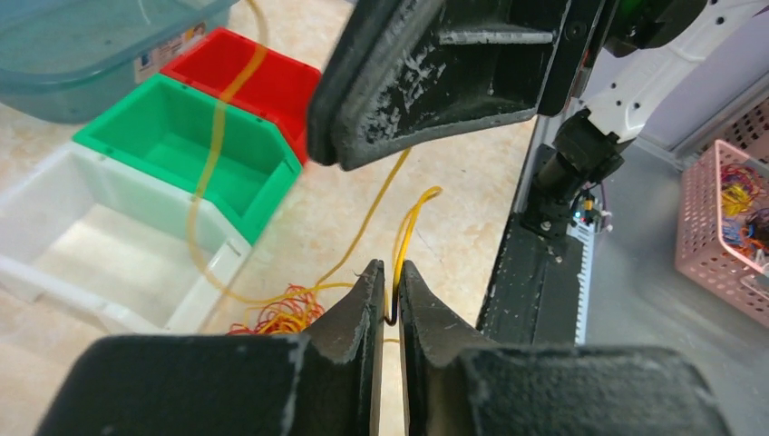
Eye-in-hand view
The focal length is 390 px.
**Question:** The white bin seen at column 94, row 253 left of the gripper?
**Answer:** yes

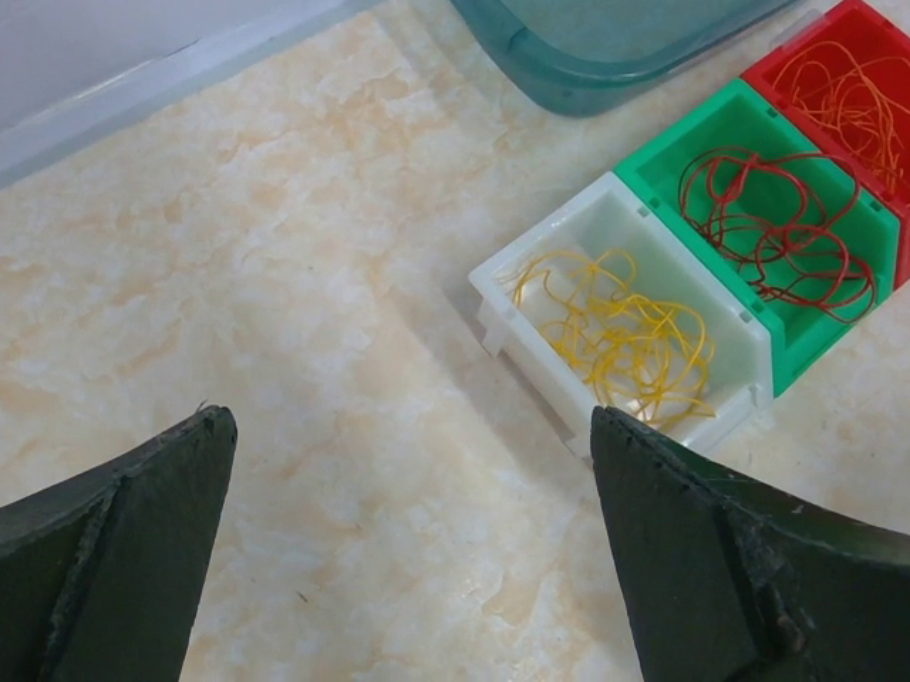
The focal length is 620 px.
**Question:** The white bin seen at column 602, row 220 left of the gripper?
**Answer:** no

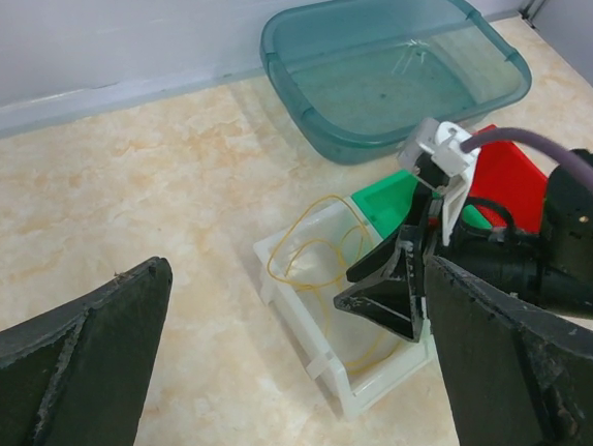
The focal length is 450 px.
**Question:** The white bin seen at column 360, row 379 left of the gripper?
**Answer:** no

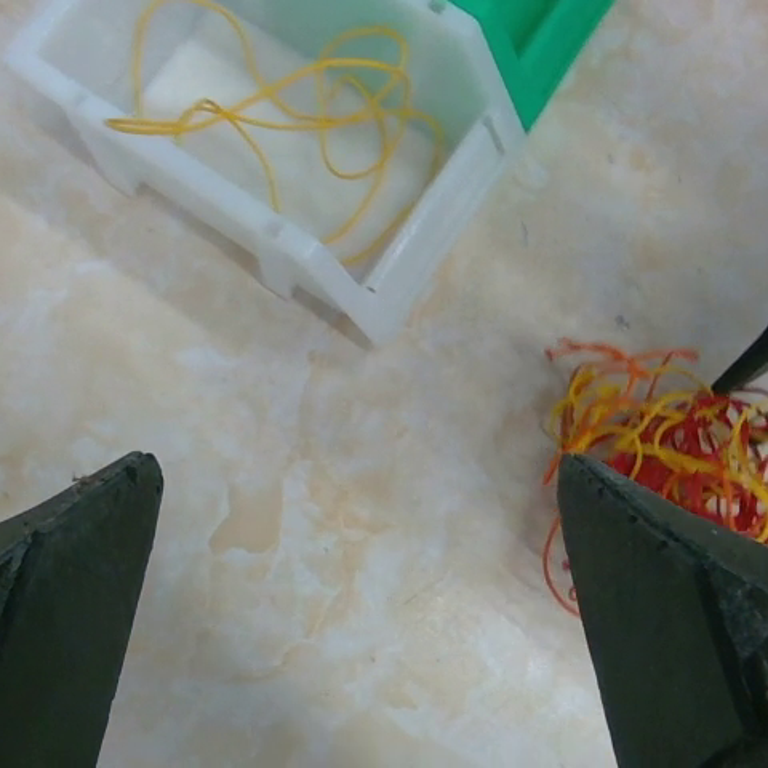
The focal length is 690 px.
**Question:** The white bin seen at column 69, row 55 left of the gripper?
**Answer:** yes

